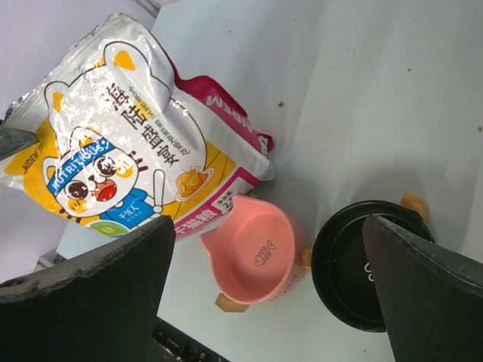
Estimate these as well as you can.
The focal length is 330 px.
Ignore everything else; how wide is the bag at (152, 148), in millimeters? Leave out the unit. 255
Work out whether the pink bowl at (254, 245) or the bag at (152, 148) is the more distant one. pink bowl
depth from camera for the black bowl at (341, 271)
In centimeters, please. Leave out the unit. 36.0
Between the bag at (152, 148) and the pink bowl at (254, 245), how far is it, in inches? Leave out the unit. 7.1
